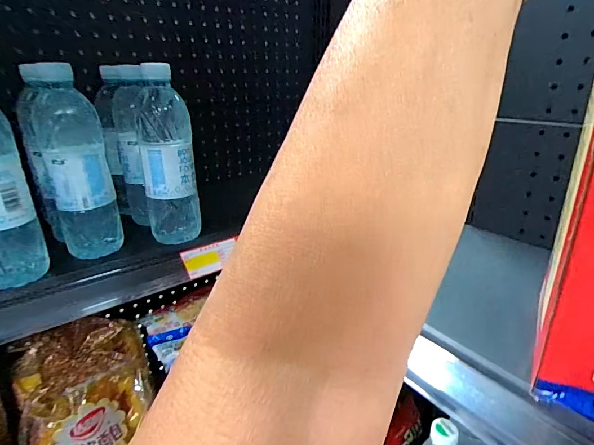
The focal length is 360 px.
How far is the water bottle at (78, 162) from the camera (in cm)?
42.2
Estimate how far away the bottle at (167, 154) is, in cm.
46.0
